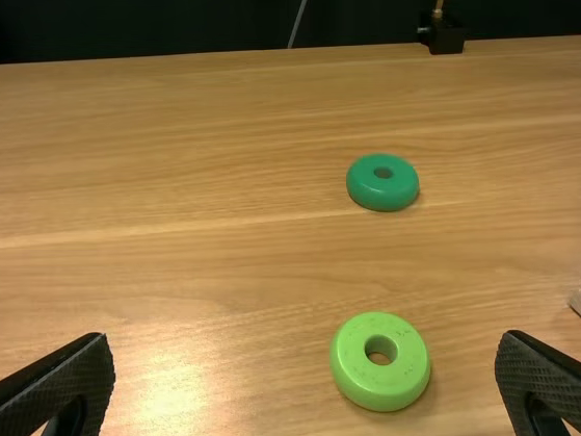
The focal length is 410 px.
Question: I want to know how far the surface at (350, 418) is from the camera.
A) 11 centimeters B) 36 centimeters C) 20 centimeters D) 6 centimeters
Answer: C) 20 centimeters

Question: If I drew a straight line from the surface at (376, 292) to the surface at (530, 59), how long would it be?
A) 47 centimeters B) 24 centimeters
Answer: A) 47 centimeters

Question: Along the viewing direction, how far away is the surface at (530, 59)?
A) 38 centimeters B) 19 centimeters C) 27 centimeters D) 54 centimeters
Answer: D) 54 centimeters

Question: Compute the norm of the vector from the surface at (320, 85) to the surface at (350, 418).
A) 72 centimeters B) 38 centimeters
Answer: B) 38 centimeters

